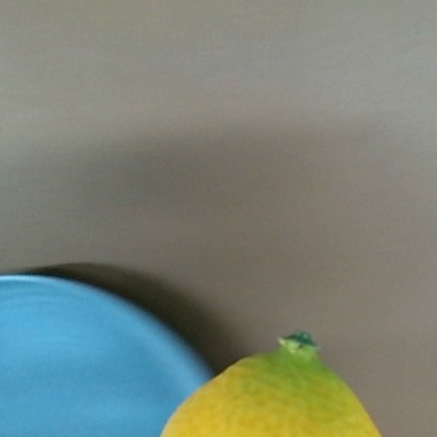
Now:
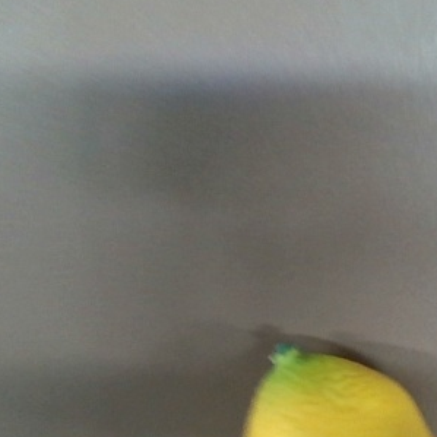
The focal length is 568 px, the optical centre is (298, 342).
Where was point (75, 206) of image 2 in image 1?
[436, 261]
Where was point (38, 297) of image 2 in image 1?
[399, 335]
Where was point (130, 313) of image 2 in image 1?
out of view
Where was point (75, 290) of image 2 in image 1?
[431, 325]
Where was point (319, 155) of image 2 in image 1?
out of view
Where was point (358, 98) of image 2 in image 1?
out of view
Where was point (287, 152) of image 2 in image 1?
out of view
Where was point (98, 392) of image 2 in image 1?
out of view
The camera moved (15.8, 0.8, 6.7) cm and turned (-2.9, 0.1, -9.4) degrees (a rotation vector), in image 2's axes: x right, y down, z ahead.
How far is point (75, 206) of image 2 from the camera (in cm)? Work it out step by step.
Match in image 1: (436, 261)
Lens distortion: small
With the camera's turn undone = (436, 261) rotated by (2.9, -0.1, 9.4) degrees = (450, 255)
Parallax in x = 450 - 75 = 375 px
Pixels from centre = 450 - 298 = 152 px
Depth = (focal length × move right - pixels from centre × move ahead) / parallax = (568 × 15.8 - 152 × 6.7) / 375 = (8974.4 - 1018.4) / 375 = 7956 / 375 = 21.2 cm
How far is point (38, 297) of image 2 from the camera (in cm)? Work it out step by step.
Match in image 1: (399, 335)
Lens distortion: small
With the camera's turn undone = (399, 335) rotated by (2.9, -0.1, 9.4) degrees = (400, 323)
Parallax in x = 400 - 38 = 362 px
Pixels from centre = 400 - 298 = 102 px
Depth = (focal length × move right - pixels from centre × move ahead) / parallax = (568 × 15.8 - 102 × 6.7) / 362 = (8974.4 - 683.4) / 362 = 8291 / 362 = 22.9 cm
